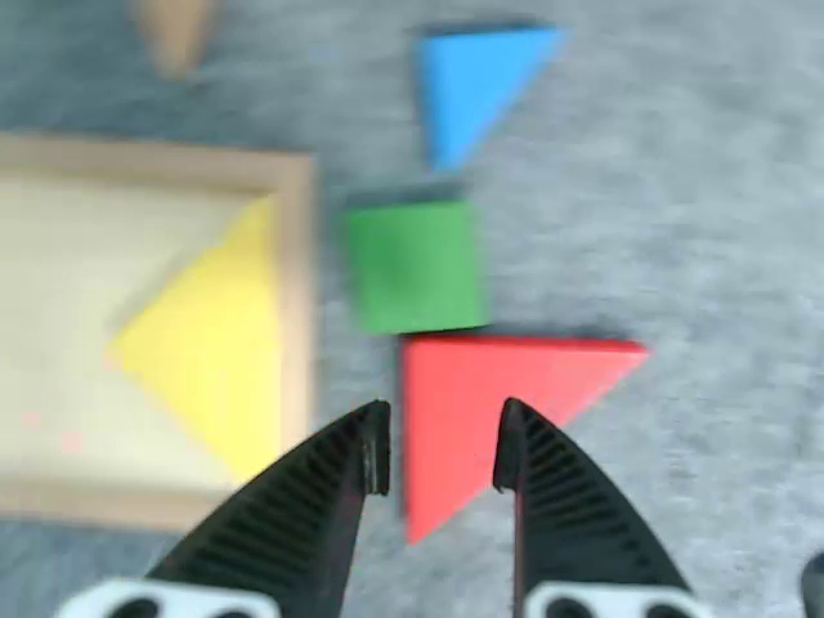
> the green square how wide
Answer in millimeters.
roughly 34 millimetres
